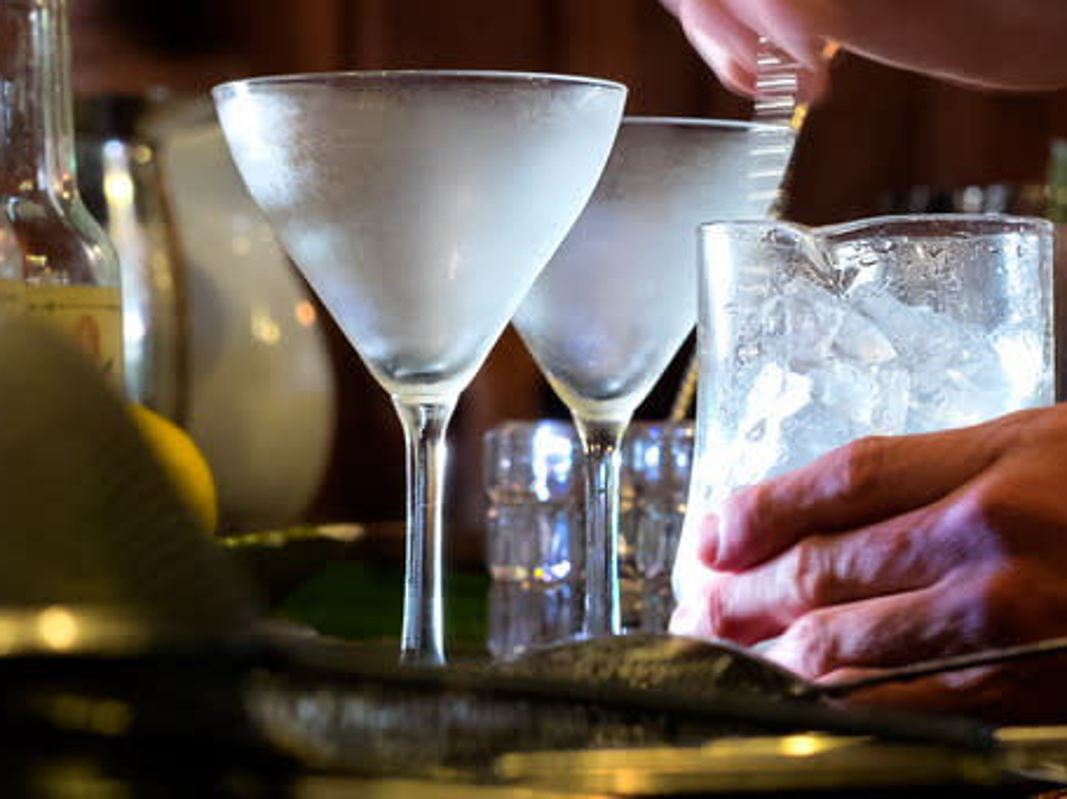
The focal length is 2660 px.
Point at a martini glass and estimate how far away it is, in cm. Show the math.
Location: (420, 237)
Edge pixels: (416, 73), (430, 659)
Apparent size = sqrt((430 - 416)^2 + (659 - 73)^2) = 586 px
Actual size ≈ 15.6 cm
Depth = focal length * actual size / apparent size = 2660 * 15.6 / 586 = 70.8 cm
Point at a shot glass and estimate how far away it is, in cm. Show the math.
Location: (533, 535)
Edge pixels: (528, 647), (533, 422)
Apparent size = sqrt((533 - 528)^2 + (647 - 422)^2) = 225 px
Actual size ≈ 7.4 cm
Depth = focal length * actual size / apparent size = 2660 * 7.4 / 225 = 87.5 cm
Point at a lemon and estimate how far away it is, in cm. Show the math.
Location: (179, 462)
Edge pixels: (134, 404), (216, 526)
Apparent size = sqrt((216 - 134)^2 + (526 - 404)^2) = 147 px
Actual size ≈ 4.7 cm
Depth = focal length * actual size / apparent size = 2660 * 4.7 / 147 = 85.0 cm
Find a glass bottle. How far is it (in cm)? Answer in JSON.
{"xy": [34, 108], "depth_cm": 78.5}
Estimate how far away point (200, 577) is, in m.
0.471
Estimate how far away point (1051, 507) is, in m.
0.649
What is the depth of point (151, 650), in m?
0.436
